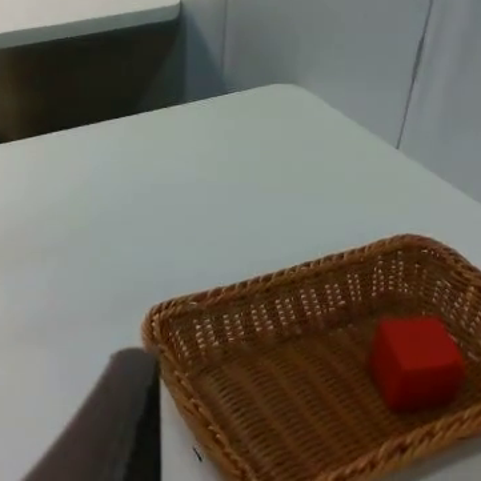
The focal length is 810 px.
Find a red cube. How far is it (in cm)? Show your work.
Position in the image: (416, 360)
Edges: (370, 367), (462, 360)
Size in the image = sqrt((462 - 370)**2 + (367 - 360)**2) = 92 px
Physical size ~ 7.1 cm
Distance = focal length * physical size / size in the image = 810 * 7.1 / 92 = 62.5 cm
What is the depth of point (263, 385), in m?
0.631
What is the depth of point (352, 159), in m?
0.959
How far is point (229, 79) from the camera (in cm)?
127.1
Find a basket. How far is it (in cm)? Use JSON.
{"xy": [263, 355], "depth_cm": 65.8}
